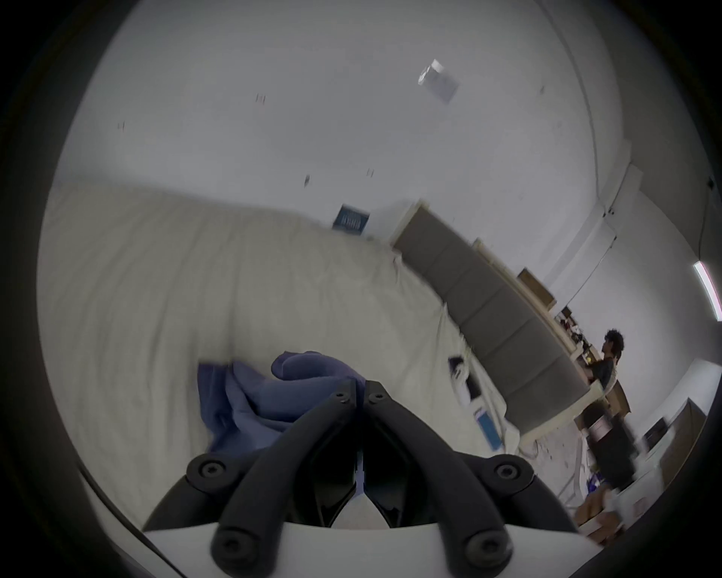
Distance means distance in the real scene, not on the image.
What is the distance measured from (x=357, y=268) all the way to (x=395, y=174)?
0.621 m

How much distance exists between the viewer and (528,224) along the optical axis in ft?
5.436

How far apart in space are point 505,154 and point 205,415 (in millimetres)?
1827

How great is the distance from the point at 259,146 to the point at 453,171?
105.1cm

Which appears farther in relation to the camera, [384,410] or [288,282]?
[288,282]

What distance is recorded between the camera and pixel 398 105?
731 millimetres

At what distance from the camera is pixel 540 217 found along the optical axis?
1.628 meters

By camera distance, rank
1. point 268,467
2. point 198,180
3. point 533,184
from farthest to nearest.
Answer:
point 533,184
point 198,180
point 268,467

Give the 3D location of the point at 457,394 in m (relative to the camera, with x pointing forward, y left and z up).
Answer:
(0.521, -0.273, -0.300)

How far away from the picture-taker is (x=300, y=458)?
49 millimetres

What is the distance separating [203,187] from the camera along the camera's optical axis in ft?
2.255

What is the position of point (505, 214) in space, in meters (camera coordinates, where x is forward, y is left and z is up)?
(1.462, -1.220, 0.636)

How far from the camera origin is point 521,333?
1.809 feet

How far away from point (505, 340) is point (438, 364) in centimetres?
25.8

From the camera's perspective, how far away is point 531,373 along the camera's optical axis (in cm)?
49.1

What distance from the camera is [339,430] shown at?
70 millimetres

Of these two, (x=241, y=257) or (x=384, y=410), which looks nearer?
(x=384, y=410)

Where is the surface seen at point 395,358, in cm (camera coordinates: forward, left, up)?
(51.0, -8.5, -17.3)

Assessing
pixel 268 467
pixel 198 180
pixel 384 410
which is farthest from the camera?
pixel 198 180

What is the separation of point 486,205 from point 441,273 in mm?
954

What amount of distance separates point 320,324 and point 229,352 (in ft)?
0.698

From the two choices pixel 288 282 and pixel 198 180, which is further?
pixel 198 180

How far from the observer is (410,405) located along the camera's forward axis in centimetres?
42.8
